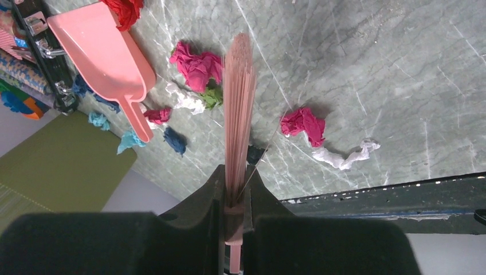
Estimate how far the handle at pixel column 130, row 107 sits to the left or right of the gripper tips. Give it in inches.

7.0 inches left, roughly.

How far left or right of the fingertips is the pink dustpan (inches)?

Estimate: 8.0 inches left.

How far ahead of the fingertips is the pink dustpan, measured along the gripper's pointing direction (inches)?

It's 9.4 inches.

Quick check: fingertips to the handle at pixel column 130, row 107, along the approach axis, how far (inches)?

Around 7.9 inches to go.

